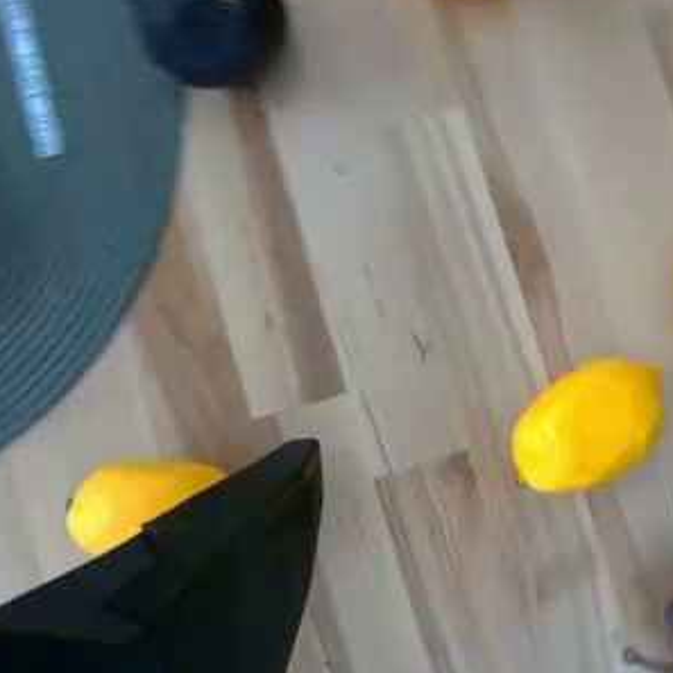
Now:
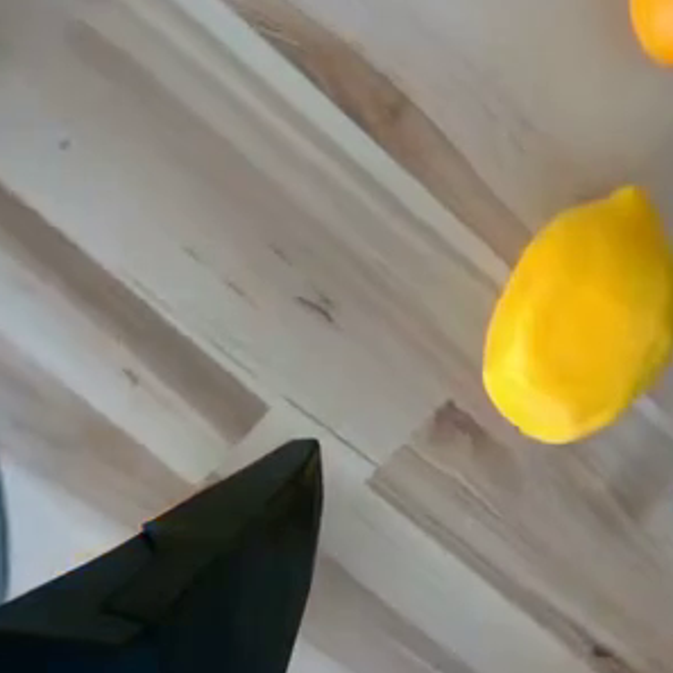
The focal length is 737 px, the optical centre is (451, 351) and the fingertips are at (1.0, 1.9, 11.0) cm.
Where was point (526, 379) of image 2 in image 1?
[556, 429]
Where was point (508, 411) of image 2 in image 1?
[529, 449]
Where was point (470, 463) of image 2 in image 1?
[454, 502]
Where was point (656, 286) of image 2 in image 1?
[653, 411]
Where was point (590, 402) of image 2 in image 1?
[585, 462]
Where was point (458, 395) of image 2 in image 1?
[473, 451]
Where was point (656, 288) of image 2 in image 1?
[652, 412]
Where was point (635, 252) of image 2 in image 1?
[649, 390]
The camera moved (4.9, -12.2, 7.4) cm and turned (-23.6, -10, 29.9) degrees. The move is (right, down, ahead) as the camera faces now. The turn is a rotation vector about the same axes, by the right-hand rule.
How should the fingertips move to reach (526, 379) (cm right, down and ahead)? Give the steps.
Match in image 1: (556, 429)
Lens distortion: small
Without the rotation = (556, 429) rotated by (23.6, 10, -29.9) degrees = (642, 21)
Disparity in y = 21 - 379 = -358 px
Pixels from centre = 21 - 351 = -330 px
Depth = (focal length · move down - pixels from centre · move ahead) / disparity = (737 · (-12.2) - (-330) · 7.4) / (-358) = (-8991.4 - (-2442)) / (-358) = -6549.4 / (-358) = 18.3 cm
Right of the camera = (x - centre x) · depth / focal length = (526 - 451) · 18.3 / 737 = 1.9 cm
Down from the camera = (y - centre y) · depth / focal length = (379 - 351) · 18.3 / 737 = 0.7 cm
From the fingertips = (right, down, depth) - fingertips = (1.9, 0.7, 18.3) - (1.0, 1.9, 11.0) = (0.9, -1.2, 7.3) cm
Between the fingers? no
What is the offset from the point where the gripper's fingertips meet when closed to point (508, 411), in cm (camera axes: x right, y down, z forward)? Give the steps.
Match in image 1: (529, 449)
Lens distortion: small
Without the rotation = (529, 449) rotated by (23.6, 10, -29.9) degrees = (625, 58)
Disparity in y = 58 - 411 = -353 px
Pixels from centre = 58 - 351 = -293 px
Depth = (focal length · move down - pixels from centre · move ahead) / disparity = (737 · (-12.2) - (-293) · 7.4) / (-353) = (-8991.4 - (-2168.2)) / (-353) = -6823.2 / (-353) = 19.3 cm
Right of the camera = (x - centre x) · depth / focal length = (508 - 451) · 19.3 / 737 = 1.5 cm
Down from the camera = (y - centre y) · depth / focal length = (411 - 351) · 19.3 / 737 = 1.6 cm
From the fingertips = (right, down, depth) - fingertips = (1.5, 1.6, 19.3) - (1.0, 1.9, 11.0) = (0.5, -0.3, 8.3) cm
Between the fingers? no
